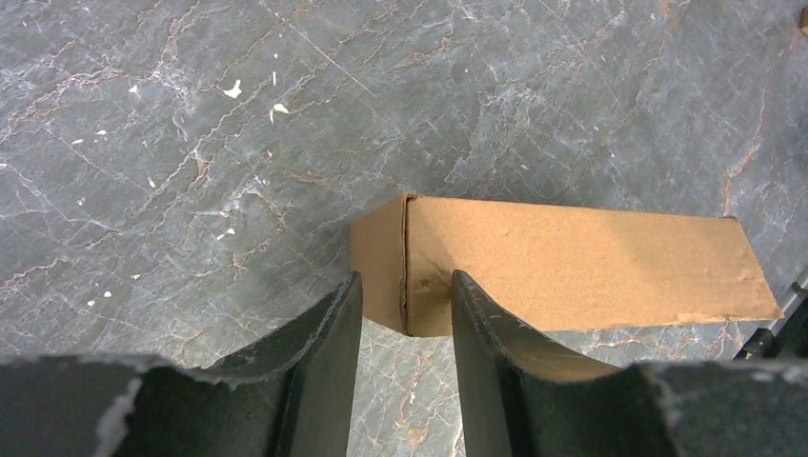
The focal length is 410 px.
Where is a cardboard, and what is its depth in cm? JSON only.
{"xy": [584, 268], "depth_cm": 16.7}
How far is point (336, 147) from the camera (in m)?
0.235
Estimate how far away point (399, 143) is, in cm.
24.8
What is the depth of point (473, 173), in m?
0.263
